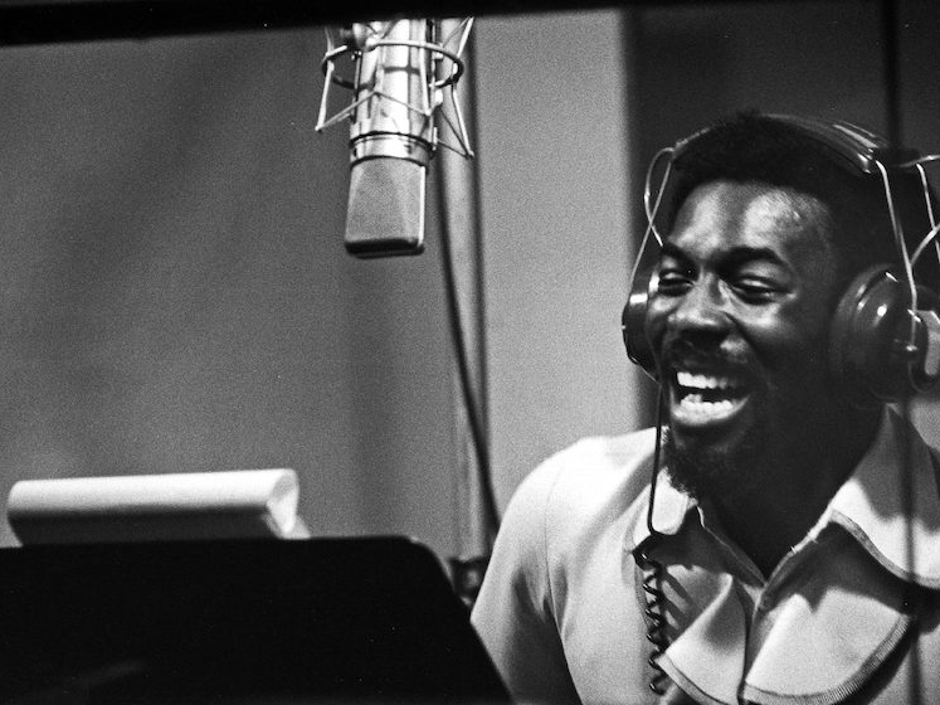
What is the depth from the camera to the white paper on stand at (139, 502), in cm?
228.1
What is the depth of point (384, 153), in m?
2.239
